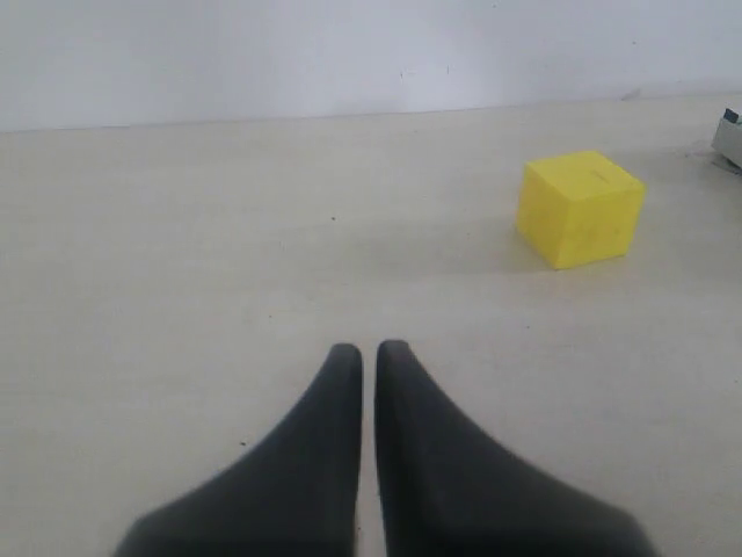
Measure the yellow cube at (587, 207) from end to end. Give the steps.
True span ≈ 9.1 cm
Opposite edges: (517, 220), (642, 197)
Apparent span = √((642 - 517)² + (220 - 197)²) = 127 px
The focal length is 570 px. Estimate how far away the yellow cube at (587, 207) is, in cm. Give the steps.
Distance = focal length · true span / apparent span = 570 · 9.1 / 127 = 40.8 cm
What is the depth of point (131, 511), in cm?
26.8
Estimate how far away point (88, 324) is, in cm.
38.0
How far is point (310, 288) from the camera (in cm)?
40.0
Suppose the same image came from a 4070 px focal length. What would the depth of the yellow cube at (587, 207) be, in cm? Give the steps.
Distance = focal length · true span / apparent span = 4070 · 9.1 / 127 = 291.6 cm
